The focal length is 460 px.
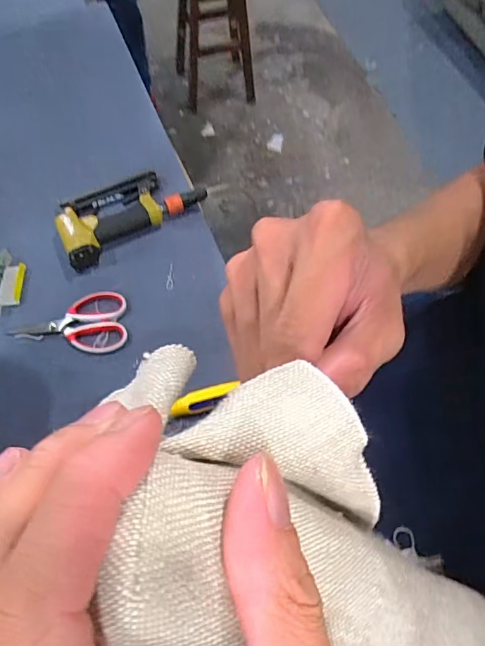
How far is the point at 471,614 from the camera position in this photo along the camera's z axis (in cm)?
20.9

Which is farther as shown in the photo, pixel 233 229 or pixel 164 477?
pixel 233 229

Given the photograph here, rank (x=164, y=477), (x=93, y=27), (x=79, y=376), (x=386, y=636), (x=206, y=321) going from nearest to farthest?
1. (x=164, y=477)
2. (x=386, y=636)
3. (x=79, y=376)
4. (x=206, y=321)
5. (x=93, y=27)

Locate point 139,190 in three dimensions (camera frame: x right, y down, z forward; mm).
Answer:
(-180, -224, 824)

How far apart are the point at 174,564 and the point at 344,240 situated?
12.5cm

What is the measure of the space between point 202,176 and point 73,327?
1408 mm

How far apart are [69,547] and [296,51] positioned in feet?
7.93

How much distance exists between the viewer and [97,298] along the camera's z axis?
2.431 feet

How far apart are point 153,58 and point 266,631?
7.734 feet

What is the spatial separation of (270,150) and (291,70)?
0.37 meters

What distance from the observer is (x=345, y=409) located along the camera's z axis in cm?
13.4

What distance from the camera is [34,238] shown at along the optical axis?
0.80 meters

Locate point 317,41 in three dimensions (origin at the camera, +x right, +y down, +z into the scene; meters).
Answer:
(0.305, -1.163, 2.158)

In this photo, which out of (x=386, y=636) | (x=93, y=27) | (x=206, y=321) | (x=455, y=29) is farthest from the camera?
(x=455, y=29)

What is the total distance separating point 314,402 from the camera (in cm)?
13.5

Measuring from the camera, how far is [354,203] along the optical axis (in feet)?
6.27

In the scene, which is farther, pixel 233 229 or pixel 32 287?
pixel 233 229

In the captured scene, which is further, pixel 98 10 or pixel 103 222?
pixel 98 10

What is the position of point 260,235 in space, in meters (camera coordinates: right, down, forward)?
(0.006, -0.034, 0.191)

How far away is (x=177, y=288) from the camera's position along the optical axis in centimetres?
77.0

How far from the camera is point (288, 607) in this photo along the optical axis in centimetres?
9.3

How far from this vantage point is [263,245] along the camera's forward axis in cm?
18.9

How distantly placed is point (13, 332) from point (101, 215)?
0.841ft
